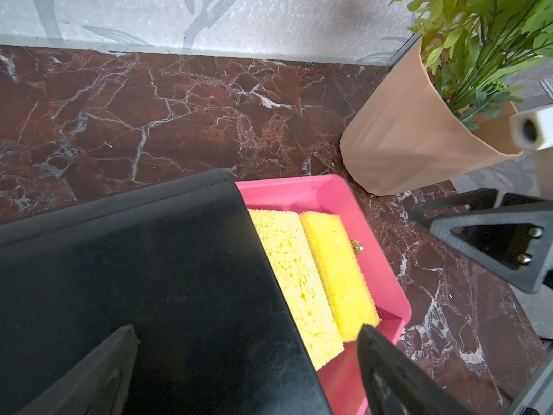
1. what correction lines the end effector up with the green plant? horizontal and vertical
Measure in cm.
28.4 centimetres right, 12.9 centimetres up.
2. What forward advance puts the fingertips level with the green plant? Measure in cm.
Approx. 26.5 centimetres.
